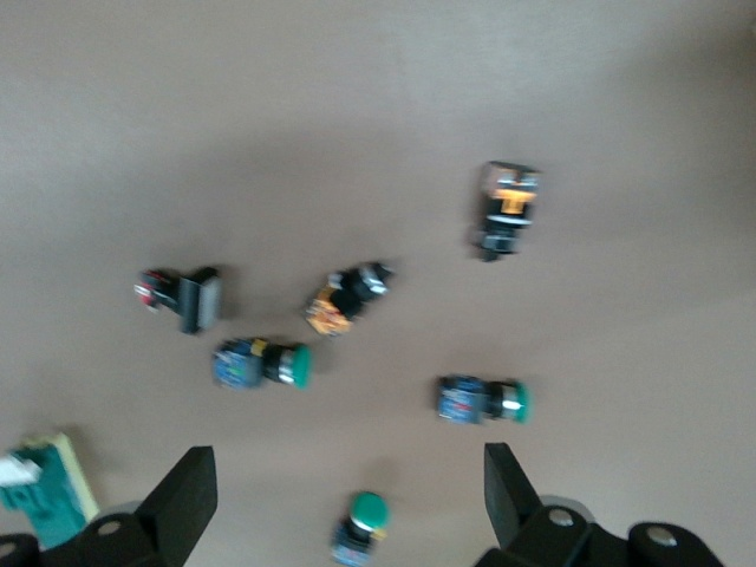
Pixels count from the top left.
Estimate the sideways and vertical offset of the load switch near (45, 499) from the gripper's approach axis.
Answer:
29.7cm to the left and 16.7cm down
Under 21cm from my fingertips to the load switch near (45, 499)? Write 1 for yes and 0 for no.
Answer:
0
